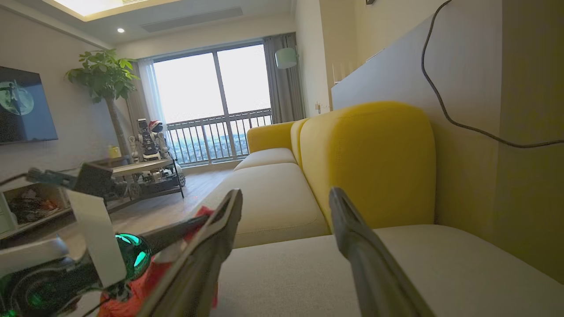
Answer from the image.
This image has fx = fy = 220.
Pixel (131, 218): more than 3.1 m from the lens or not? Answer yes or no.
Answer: no
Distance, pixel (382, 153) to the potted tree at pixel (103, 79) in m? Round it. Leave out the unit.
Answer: 3.3
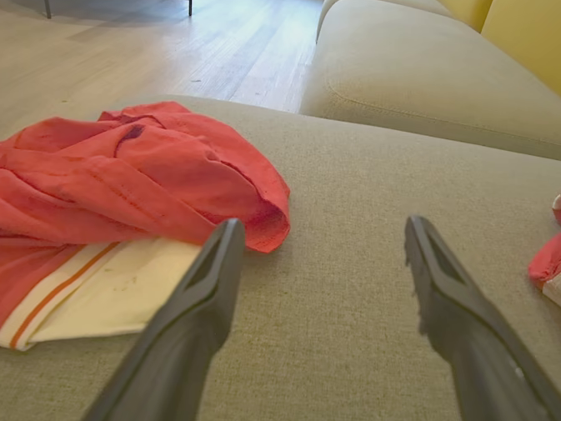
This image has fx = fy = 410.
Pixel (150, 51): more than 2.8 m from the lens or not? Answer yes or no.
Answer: no
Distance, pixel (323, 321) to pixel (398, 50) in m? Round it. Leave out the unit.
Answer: 0.8
